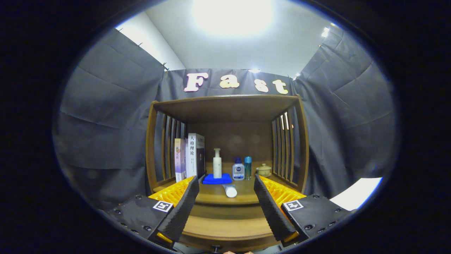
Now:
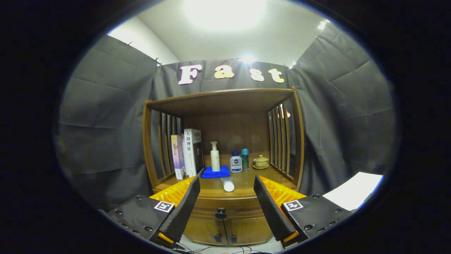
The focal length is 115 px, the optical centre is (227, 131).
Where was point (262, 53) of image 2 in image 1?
[267, 64]
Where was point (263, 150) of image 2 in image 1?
[266, 159]
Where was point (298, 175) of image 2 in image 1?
[302, 182]
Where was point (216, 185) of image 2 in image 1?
[217, 190]
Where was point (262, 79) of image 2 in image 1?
[266, 90]
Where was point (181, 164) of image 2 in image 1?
[182, 169]
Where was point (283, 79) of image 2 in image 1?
[287, 91]
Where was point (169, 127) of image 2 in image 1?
[173, 131]
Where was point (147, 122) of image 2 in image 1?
[152, 123]
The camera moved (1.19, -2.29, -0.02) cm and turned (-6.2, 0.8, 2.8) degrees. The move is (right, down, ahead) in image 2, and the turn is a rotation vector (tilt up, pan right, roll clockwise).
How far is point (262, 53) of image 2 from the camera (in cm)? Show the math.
Match in image 1: (267, 64)
Lens distortion: too large to triangulate
Depth ≈ 188.5 cm
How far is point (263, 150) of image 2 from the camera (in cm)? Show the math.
Match in image 1: (266, 159)
Lens distortion: too large to triangulate
Depth ≈ 64.5 cm
